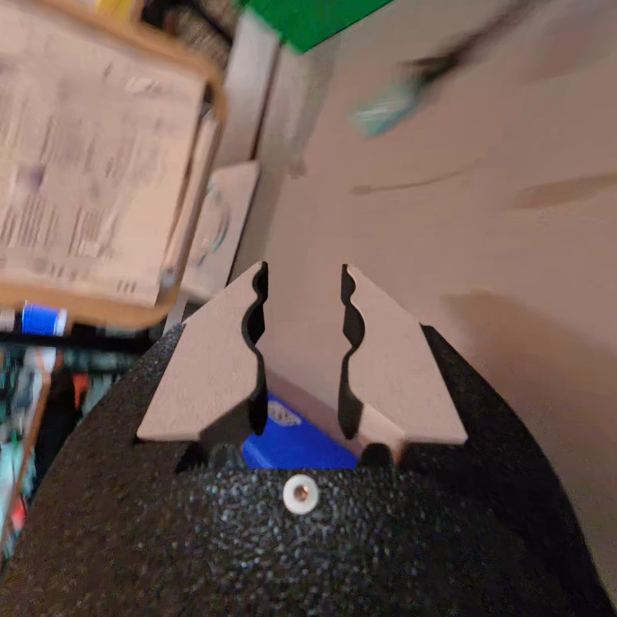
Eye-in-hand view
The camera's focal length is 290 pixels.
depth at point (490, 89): 9.0 inches
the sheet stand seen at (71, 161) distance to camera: 11.8 inches
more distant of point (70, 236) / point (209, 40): point (209, 40)
